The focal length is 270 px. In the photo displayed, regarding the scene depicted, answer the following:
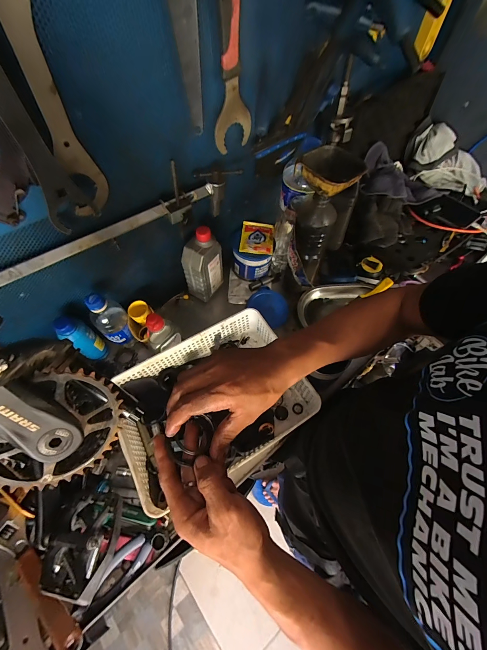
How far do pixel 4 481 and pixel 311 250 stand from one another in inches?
22.29

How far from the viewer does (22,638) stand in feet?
1.194

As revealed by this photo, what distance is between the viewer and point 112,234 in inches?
17.37

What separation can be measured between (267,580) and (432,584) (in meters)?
0.147

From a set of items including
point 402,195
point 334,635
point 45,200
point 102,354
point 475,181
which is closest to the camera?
point 334,635

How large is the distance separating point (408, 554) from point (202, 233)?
530 mm

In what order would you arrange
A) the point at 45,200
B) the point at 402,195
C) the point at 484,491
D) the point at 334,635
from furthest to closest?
1. the point at 402,195
2. the point at 45,200
3. the point at 334,635
4. the point at 484,491

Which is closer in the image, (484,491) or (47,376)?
(484,491)

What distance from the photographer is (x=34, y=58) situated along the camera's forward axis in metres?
0.274

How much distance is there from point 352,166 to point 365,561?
0.538m

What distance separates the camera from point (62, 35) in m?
0.324

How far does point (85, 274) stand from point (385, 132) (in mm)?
841

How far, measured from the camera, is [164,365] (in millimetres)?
549

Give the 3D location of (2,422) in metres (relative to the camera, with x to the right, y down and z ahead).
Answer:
(-0.212, 0.085, 0.236)

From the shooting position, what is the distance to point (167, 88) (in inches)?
14.70

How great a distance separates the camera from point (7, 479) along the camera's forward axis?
271 mm

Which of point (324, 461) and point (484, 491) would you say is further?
point (324, 461)

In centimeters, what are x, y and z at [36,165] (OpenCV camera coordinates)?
(-24.3, -18.7, 31.6)

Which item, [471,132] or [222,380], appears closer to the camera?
[222,380]

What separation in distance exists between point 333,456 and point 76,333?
47.0 centimetres

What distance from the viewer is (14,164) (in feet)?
1.011

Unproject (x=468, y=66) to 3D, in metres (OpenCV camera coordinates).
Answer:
(0.540, -0.620, 0.645)

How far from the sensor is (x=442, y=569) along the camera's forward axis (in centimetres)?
17.7
